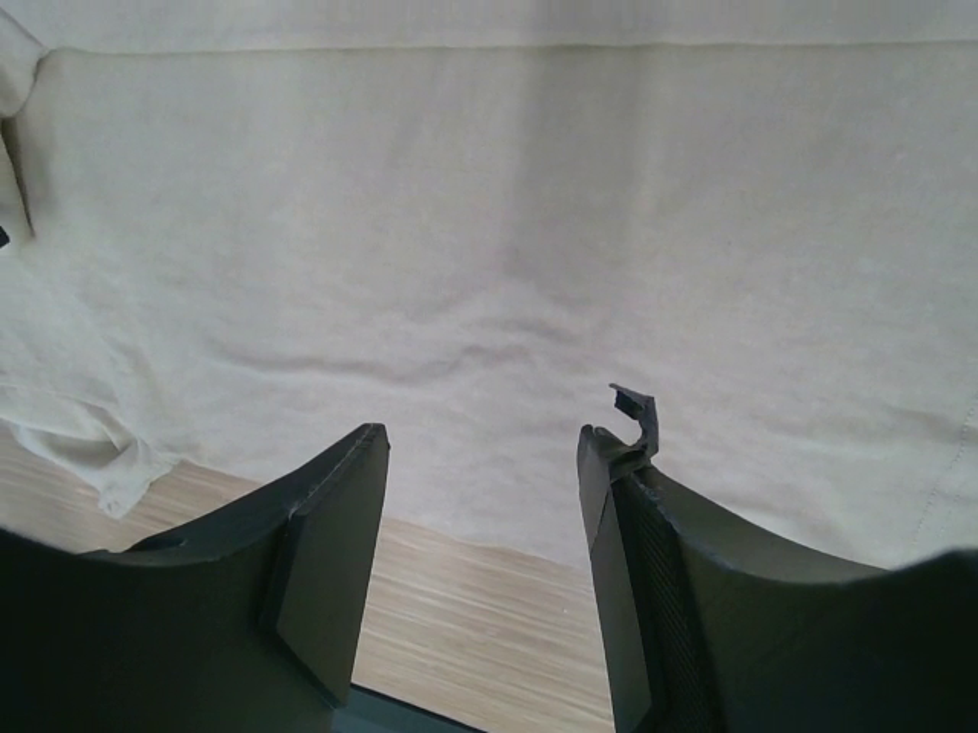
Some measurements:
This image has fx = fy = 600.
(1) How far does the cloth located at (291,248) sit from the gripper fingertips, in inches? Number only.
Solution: 6.3
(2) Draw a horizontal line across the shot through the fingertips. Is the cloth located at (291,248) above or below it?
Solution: above
